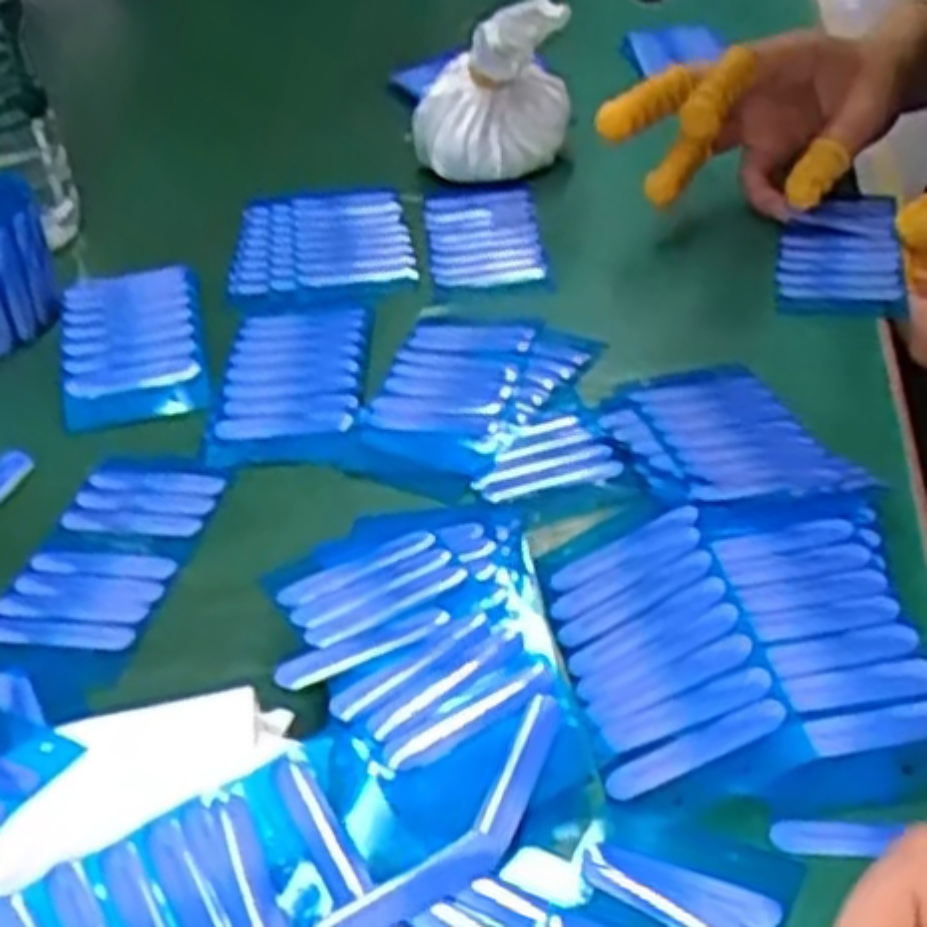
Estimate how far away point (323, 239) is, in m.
0.621
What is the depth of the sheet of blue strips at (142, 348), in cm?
53.8
